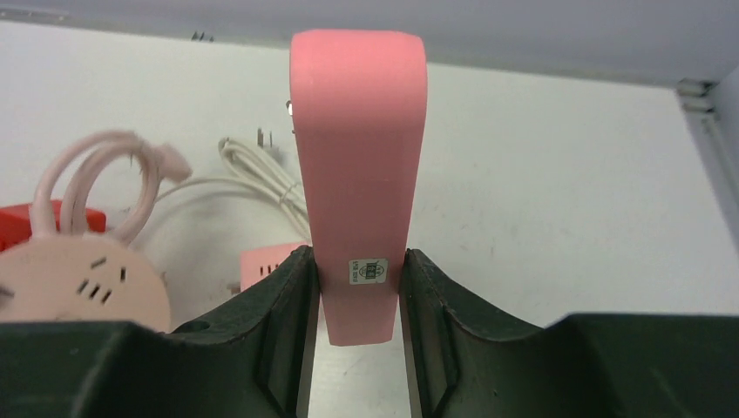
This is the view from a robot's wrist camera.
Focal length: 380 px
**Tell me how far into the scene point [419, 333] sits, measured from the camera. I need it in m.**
Maybe 0.096 m.

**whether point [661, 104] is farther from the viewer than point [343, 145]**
yes

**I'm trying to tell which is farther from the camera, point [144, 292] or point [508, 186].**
That's point [508, 186].

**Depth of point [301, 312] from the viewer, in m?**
0.104 m from the camera.

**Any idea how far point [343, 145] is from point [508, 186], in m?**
About 0.383 m, straight-line.

